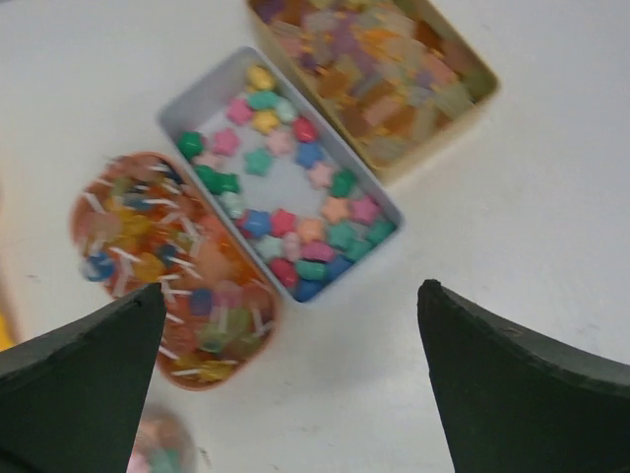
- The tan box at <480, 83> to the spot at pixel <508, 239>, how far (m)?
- 0.123 m or so.
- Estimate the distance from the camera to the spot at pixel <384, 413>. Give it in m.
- Close to 0.322 m.
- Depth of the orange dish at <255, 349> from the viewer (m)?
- I'd say 0.307 m.
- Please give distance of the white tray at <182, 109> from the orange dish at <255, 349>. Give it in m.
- Roughly 0.193 m.
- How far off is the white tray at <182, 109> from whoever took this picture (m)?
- That's 0.331 m.
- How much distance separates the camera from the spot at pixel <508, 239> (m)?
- About 0.340 m from the camera.
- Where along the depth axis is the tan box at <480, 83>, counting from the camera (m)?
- It's about 0.330 m away.
